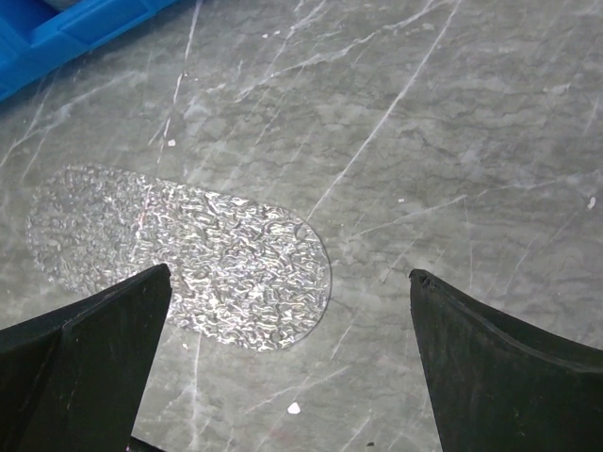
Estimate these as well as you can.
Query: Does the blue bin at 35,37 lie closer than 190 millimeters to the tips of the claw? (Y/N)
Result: N
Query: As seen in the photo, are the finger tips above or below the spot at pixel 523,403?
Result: above
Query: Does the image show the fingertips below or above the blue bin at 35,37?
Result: below
